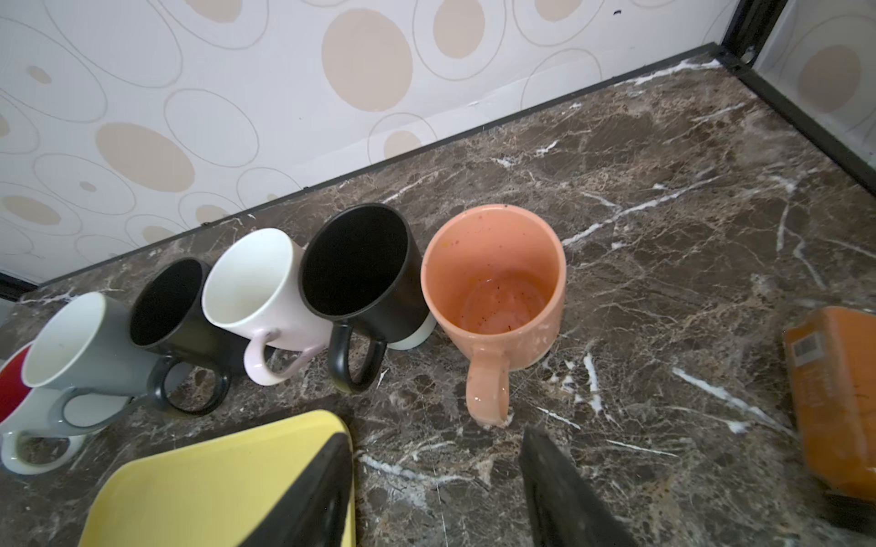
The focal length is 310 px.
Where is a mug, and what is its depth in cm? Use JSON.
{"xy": [360, 263], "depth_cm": 26.5}
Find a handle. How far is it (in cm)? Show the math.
Pixel: (491, 365)
Endpoints: (466, 386), (508, 387)
Apparent span = sqrt((508 - 466)^2 + (387 - 386)^2) = 42 px
Actual span ≈ 2.4 cm
Distance from the camera = focal length * actual span / apparent span = 310 * 2.4 / 42 = 17.7 cm
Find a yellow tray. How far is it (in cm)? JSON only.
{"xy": [190, 496], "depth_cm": 27.3}
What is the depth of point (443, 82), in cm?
38.5
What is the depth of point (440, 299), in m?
0.212
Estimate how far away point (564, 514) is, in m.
0.065
